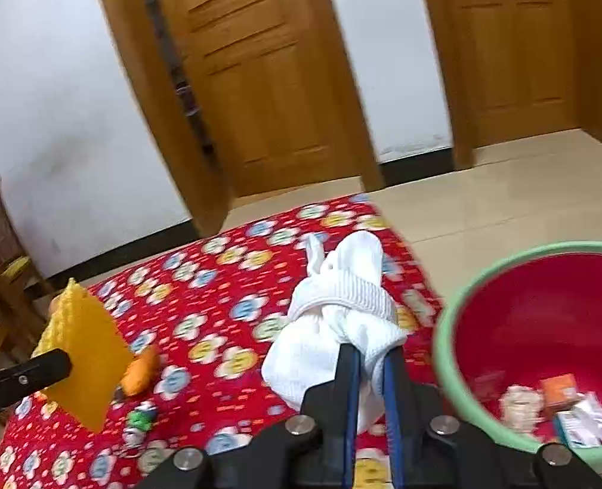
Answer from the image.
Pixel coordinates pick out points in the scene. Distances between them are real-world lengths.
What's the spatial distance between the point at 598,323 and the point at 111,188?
206.2 centimetres.
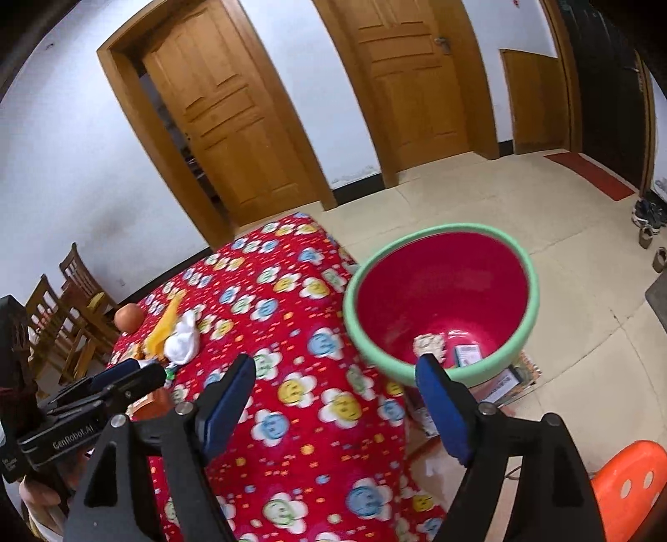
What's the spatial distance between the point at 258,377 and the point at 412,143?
189.4 centimetres.
